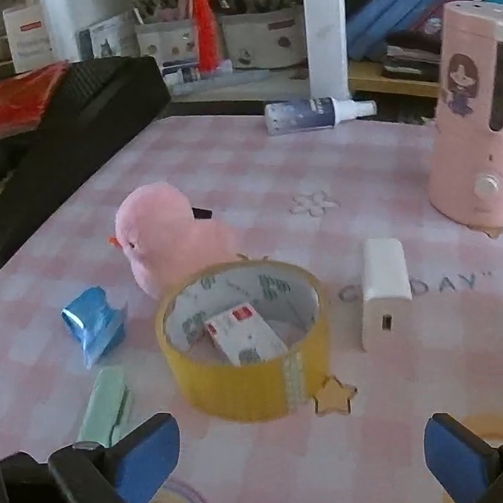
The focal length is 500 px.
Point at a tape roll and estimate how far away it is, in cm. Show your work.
Location: (234, 391)
Endpoints: (159, 347), (328, 336)
Apparent size = √((328 − 159)² + (347 − 336)²) = 169 px
True size ≈ 8.4 cm
Depth = focal length × true size ÷ apparent size = 500 × 8.4 ÷ 169 = 24.9 cm
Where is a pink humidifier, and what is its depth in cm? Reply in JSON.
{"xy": [489, 115], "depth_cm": 29.5}
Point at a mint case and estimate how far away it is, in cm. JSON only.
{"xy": [104, 407], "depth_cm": 23.4}
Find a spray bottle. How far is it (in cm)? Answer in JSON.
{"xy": [310, 115], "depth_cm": 48.6}
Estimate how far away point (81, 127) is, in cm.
46.2
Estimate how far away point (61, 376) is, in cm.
28.0
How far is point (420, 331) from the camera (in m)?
0.29
